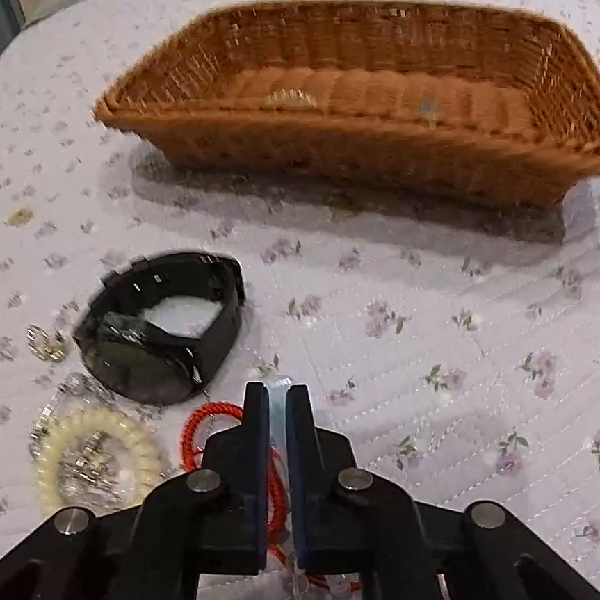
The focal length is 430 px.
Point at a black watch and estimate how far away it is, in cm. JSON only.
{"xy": [142, 362], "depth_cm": 14.4}
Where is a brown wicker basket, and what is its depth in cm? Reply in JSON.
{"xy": [485, 104], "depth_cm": 24.4}
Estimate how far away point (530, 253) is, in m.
0.179
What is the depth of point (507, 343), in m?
0.154
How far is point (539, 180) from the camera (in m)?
0.157
